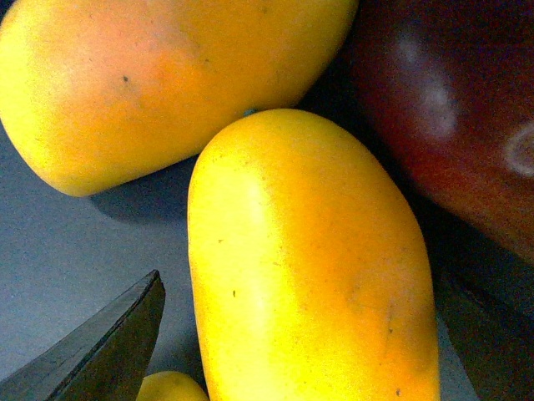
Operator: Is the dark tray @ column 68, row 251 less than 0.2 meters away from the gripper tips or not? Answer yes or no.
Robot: Yes
